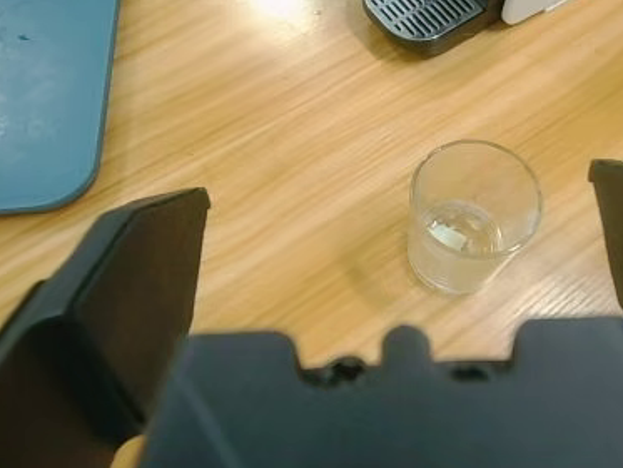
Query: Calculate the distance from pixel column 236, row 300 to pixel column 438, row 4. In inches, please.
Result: 10.8 inches
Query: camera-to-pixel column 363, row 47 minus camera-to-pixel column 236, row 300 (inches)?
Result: 2.6 inches
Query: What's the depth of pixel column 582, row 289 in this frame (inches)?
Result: 12.3 inches
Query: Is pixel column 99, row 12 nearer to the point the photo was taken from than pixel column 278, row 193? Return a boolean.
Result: False
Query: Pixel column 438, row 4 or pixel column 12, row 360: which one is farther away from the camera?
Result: Pixel column 438, row 4
